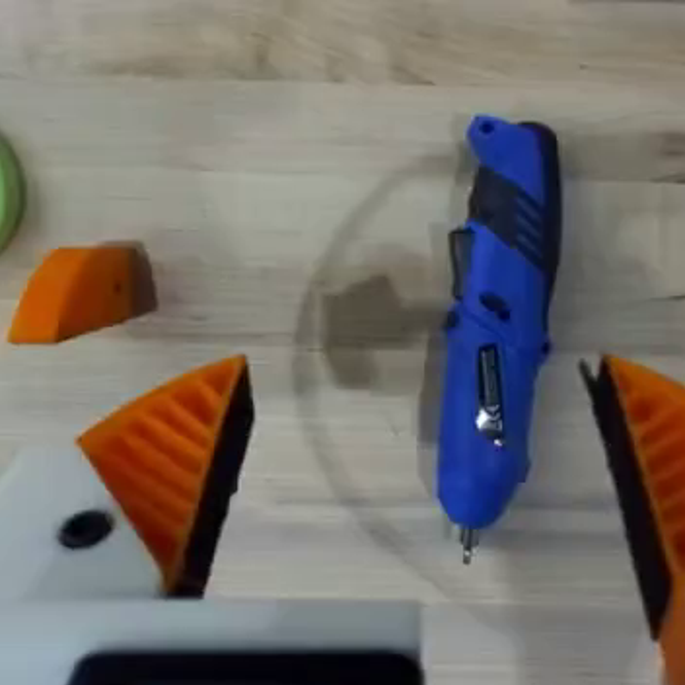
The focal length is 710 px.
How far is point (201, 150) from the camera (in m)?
0.37
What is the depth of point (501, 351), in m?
0.34
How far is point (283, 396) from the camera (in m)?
0.39
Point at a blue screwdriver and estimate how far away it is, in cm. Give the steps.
Position in the image: (506, 240)
Edges: (486, 525), (513, 123)
Span in the image = √((513 - 486)² + (525 - 123)²) = 403 px
Actual span ≈ 19.7 cm
Depth = focal length × actual span / span in the image = 710 × 19.7 / 403 = 34.7 cm
